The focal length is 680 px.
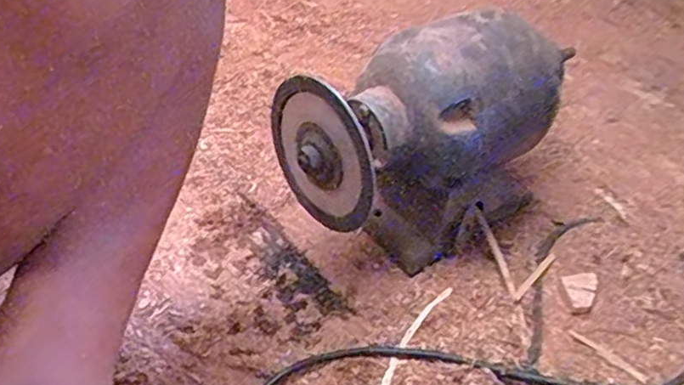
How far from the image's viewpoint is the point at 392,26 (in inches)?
36.71

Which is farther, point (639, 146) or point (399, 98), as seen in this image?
point (639, 146)

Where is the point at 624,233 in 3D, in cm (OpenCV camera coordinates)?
(29.5, 4.3, 71.0)

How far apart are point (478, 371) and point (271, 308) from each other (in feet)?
0.573

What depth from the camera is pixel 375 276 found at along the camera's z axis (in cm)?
60.8

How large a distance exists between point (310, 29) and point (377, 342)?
522 mm

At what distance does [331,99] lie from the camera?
0.482 m

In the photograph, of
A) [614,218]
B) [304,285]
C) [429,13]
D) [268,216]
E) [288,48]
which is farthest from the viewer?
[429,13]

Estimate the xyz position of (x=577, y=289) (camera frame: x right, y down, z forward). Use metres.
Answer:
(0.217, 0.089, 0.627)

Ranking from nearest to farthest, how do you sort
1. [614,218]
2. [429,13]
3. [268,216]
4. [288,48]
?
1. [268,216]
2. [614,218]
3. [288,48]
4. [429,13]

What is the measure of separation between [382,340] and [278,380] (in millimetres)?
92

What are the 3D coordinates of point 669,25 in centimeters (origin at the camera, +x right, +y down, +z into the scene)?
(55.9, -28.4, 115.7)

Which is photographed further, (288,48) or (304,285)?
(288,48)

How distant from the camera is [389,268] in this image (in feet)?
2.028

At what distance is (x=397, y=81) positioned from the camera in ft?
1.792

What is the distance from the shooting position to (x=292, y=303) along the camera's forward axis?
1.875 ft

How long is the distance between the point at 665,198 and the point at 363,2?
1.644ft

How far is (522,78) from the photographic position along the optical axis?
55.5 cm

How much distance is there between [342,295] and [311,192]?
0.104m

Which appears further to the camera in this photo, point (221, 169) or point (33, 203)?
point (221, 169)

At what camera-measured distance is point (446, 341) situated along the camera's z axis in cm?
55.3

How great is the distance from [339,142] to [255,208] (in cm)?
19.3

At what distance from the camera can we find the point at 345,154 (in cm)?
48.7
